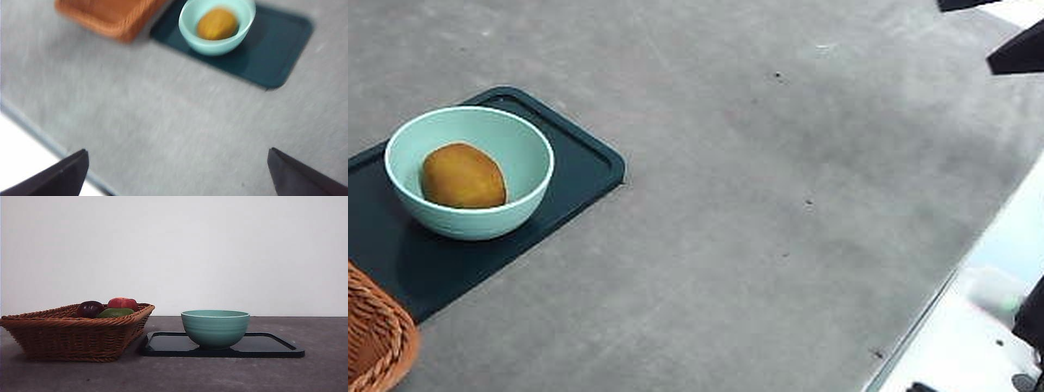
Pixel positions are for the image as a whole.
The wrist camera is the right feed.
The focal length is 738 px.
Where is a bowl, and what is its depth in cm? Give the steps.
Position in the image: (470, 222)
Edges: (387, 173), (552, 173)
Apparent size = 552 − 387 = 165 px
Real size ≈ 11.8 cm
Distance from the camera = focal length × real size ÷ apparent size = 738 × 11.8 ÷ 165 = 52.8 cm
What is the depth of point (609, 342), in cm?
51.4
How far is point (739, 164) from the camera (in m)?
0.674
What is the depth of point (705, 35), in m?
0.828
